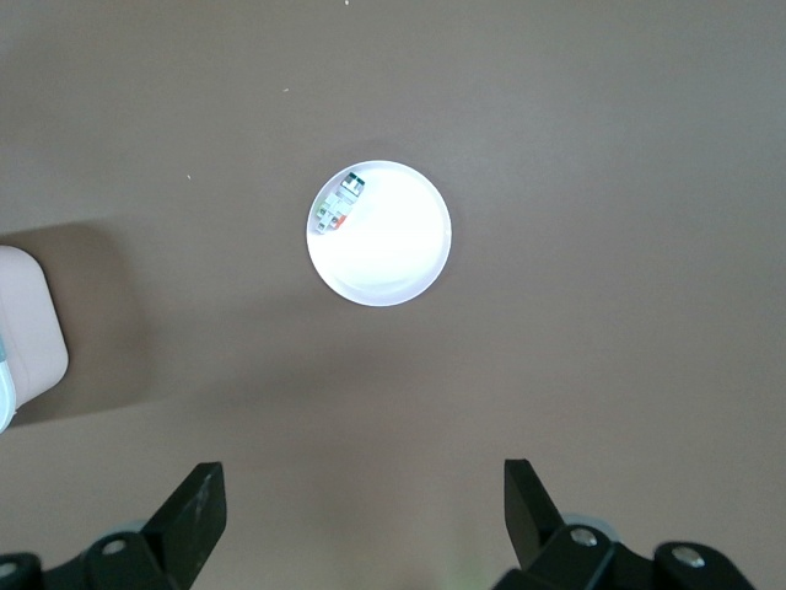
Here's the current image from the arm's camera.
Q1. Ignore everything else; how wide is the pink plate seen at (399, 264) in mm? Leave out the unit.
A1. 186

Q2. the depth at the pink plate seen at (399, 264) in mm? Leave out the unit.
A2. 628

